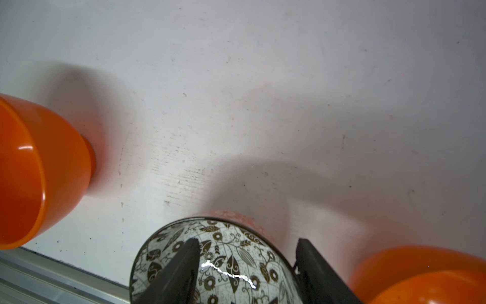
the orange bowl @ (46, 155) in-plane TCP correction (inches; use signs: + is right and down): -5, -1
